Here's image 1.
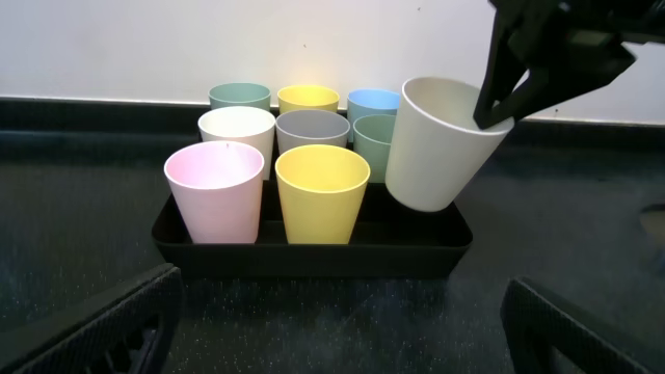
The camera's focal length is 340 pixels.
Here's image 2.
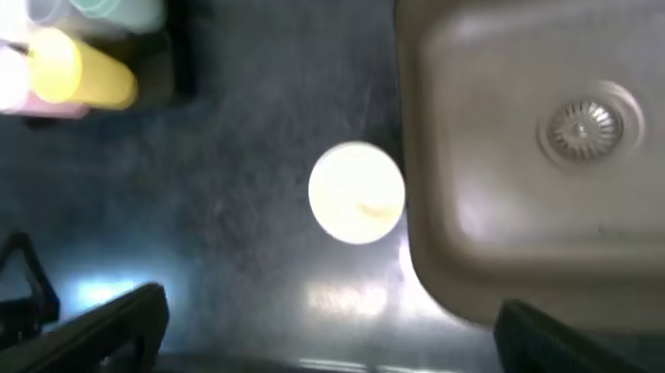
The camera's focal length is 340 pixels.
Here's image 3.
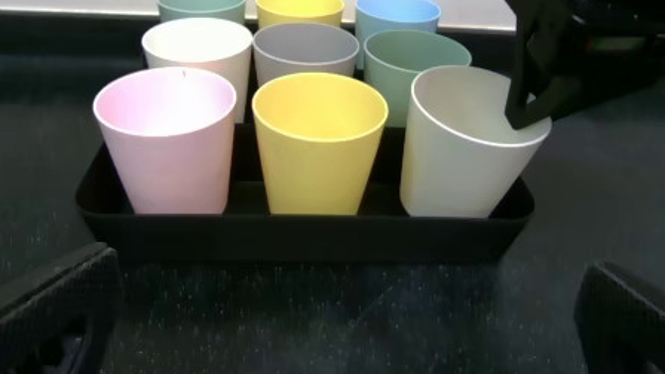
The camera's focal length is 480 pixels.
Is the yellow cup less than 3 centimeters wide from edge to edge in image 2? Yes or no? no
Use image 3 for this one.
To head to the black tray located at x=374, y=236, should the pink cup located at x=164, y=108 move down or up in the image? down
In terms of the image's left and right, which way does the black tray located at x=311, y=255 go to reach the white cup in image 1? right
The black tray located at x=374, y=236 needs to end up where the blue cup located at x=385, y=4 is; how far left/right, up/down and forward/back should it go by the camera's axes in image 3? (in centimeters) right 2.6 centimeters / up 17.3 centimeters / forward 15.5 centimeters
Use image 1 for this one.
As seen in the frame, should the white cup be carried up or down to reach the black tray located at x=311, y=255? down
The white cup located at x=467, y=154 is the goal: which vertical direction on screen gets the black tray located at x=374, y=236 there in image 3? up
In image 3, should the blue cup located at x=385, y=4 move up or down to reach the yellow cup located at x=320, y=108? down
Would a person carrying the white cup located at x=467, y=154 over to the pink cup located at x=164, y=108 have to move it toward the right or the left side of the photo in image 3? left
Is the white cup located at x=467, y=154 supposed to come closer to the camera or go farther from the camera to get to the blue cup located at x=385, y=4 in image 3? farther
